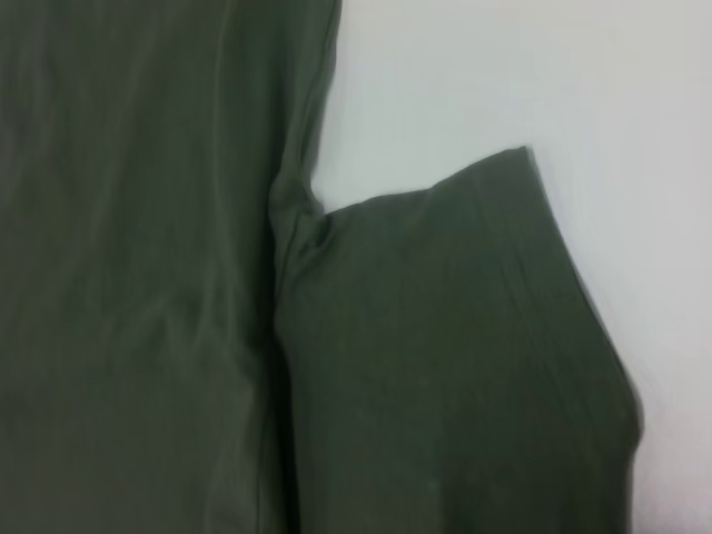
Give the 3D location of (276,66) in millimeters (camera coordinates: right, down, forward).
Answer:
(-35, -83, 278)

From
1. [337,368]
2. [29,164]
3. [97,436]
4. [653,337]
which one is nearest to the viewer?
[653,337]

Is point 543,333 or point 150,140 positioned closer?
point 543,333

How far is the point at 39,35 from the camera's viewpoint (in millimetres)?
371

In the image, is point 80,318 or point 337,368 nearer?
point 337,368

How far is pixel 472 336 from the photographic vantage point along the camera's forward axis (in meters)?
0.224

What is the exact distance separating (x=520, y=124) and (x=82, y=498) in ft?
0.772

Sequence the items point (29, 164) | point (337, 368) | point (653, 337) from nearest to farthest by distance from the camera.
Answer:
point (653, 337) → point (337, 368) → point (29, 164)

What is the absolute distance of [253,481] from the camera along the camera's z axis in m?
0.244

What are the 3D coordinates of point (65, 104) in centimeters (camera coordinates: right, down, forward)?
(-15.2, -8.4, 34.7)

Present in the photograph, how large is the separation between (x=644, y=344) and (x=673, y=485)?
0.040 m

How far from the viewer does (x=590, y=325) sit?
8.17 inches

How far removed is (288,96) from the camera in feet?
0.895

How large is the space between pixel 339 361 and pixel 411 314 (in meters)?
0.033

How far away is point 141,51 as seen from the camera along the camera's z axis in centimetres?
32.6

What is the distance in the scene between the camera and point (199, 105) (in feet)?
0.983

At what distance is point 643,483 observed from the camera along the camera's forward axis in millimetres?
196

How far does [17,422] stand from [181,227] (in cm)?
12.7

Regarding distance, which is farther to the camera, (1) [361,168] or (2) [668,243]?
(1) [361,168]

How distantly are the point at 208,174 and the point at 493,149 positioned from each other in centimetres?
12.4

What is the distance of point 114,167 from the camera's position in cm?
32.0

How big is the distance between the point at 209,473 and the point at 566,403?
13.7 cm

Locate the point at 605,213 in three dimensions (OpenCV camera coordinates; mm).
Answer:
(76, -17, 213)
